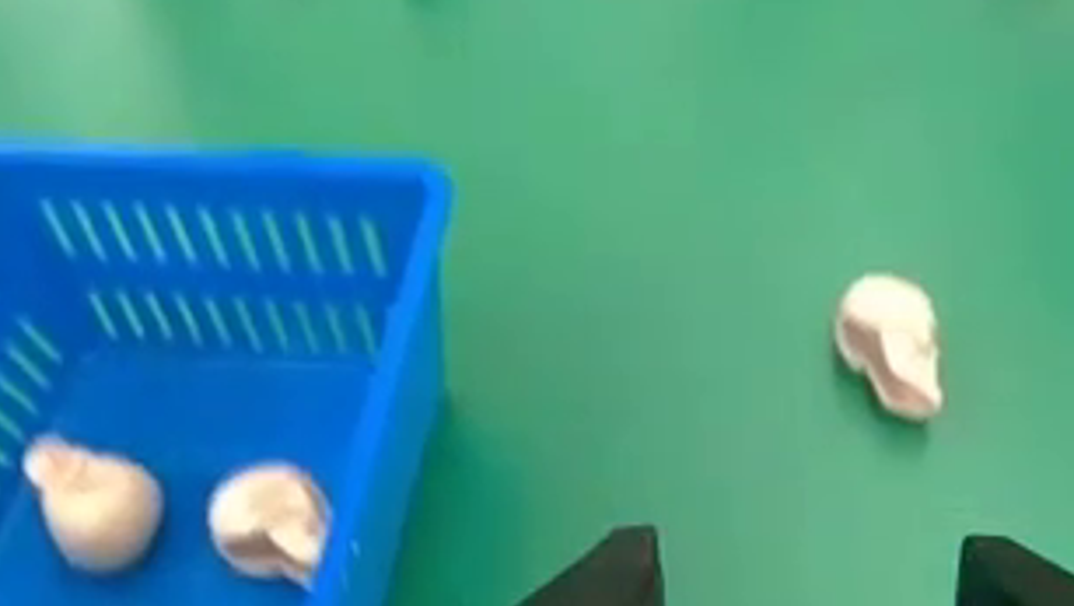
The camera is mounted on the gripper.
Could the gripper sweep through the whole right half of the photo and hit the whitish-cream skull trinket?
yes
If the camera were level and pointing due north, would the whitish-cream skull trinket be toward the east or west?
east
